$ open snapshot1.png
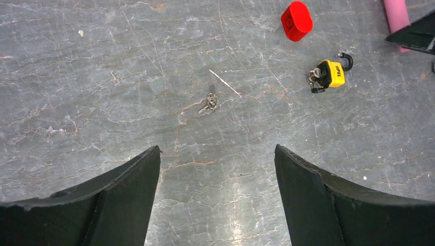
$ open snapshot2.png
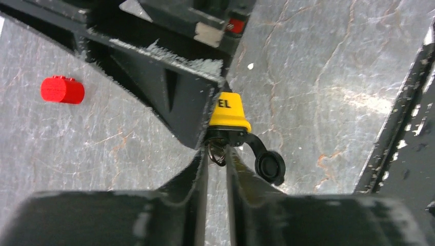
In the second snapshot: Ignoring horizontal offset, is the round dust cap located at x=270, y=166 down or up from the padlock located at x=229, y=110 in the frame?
down

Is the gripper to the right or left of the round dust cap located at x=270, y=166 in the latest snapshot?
left

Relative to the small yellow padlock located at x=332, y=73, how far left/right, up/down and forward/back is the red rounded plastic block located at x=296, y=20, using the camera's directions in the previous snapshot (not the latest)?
6 centimetres to the left, 9 centimetres up and 0 centimetres forward

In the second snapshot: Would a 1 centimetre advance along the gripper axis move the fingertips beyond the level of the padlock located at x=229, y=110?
nope

